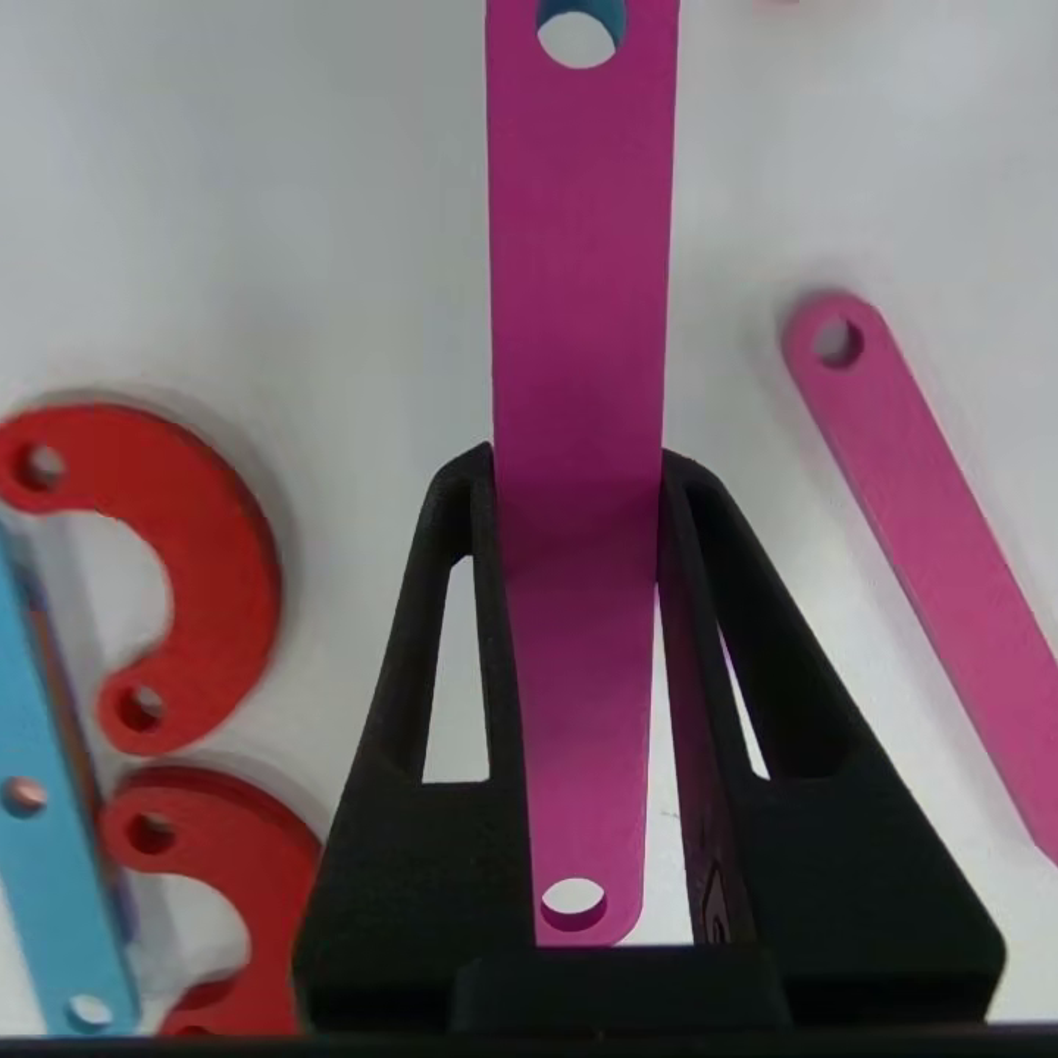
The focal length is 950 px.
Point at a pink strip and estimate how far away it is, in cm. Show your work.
Location: (860, 391)
Edge pixels: (916, 610), (1005, 565)
Span in pixels = √((1005 − 916)² + (610 − 565)²) = 100 px
Physical span ≈ 1.8 cm
Distance = focal length × physical span ÷ span in pixels = 950 × 1.8 ÷ 100 = 17.1 cm
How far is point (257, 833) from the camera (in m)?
0.191
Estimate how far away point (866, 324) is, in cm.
16.8
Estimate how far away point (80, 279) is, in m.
0.177
